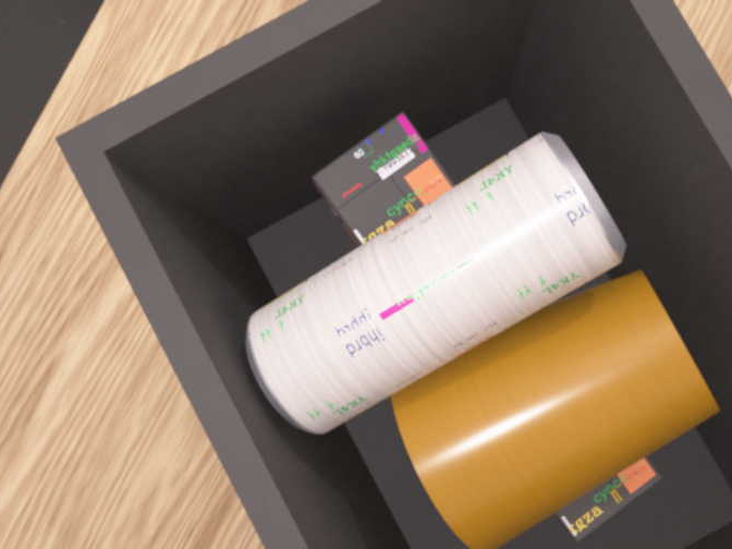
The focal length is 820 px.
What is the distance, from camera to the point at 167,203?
32.6cm

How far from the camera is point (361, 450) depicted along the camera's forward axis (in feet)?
1.548

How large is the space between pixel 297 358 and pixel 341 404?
2.3 cm

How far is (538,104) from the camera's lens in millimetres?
425

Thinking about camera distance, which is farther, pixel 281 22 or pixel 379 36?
pixel 379 36

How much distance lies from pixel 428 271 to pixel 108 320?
284mm

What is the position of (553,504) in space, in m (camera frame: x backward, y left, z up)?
(-0.302, -0.070, -0.086)

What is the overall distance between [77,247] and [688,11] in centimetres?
39.5

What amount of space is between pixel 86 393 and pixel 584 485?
31.2 cm

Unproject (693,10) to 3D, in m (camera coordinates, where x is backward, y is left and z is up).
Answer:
(-0.484, -0.197, 0.159)

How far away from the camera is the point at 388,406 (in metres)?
0.473

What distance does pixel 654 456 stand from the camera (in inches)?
18.09

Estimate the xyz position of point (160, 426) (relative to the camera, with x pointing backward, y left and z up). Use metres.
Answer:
(-0.485, 0.121, -0.090)

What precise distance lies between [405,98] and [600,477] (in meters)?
0.193

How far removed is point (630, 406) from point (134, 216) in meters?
0.181

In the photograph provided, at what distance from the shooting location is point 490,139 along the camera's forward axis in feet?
1.583

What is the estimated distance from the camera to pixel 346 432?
1.519 feet

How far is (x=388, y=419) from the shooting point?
0.472 metres

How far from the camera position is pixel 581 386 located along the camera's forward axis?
0.934 feet
